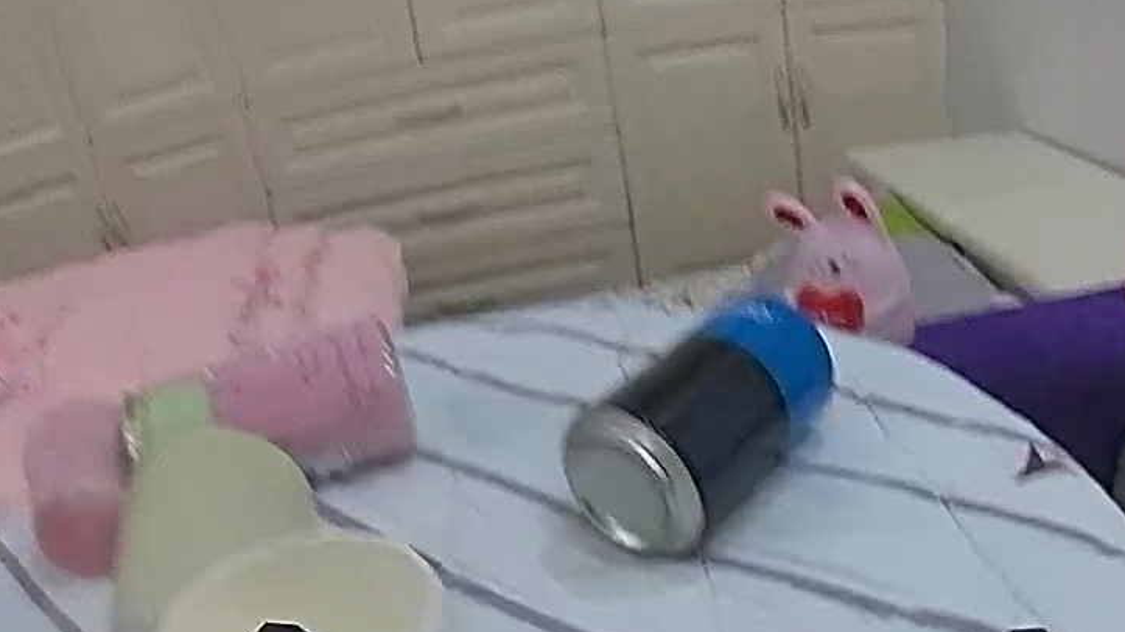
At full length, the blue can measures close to 0.12m.
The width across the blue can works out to 0.06m.
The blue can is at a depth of 0.34m.
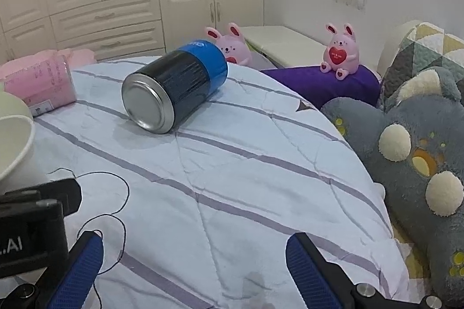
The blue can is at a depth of 0.23m.
